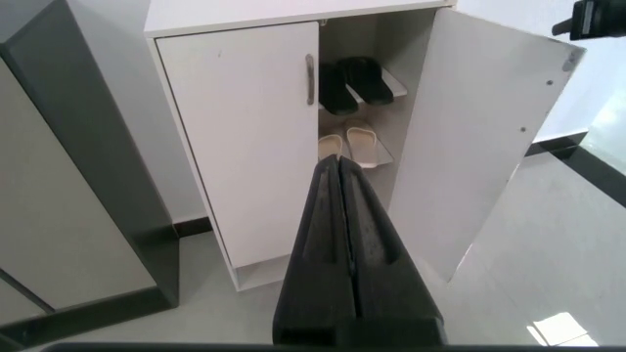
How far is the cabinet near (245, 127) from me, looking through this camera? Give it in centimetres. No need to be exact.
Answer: 58 cm
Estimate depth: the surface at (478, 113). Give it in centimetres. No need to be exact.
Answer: 59 cm
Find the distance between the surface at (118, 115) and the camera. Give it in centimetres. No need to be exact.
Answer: 75 cm
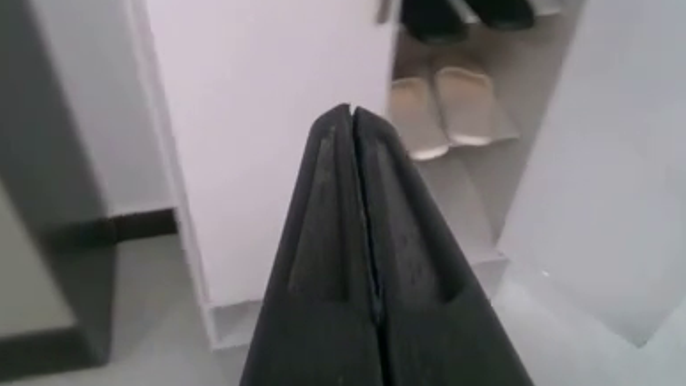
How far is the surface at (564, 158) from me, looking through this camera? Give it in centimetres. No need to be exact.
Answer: 76 cm
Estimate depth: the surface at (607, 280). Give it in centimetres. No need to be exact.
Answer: 82 cm
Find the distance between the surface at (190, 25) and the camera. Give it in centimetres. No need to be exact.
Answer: 52 cm
